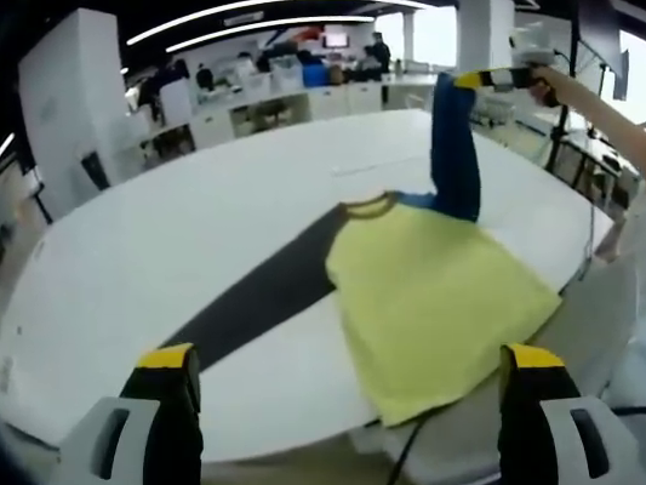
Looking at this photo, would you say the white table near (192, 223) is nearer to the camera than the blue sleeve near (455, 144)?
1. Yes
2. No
2
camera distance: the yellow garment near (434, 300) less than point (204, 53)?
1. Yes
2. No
1
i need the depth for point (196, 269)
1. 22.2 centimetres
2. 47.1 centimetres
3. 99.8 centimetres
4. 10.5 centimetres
2
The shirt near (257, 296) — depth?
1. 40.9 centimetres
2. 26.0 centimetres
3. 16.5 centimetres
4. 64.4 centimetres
1
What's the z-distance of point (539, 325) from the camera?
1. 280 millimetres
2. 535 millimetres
1
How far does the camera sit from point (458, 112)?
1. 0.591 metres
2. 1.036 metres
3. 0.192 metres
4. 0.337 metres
4
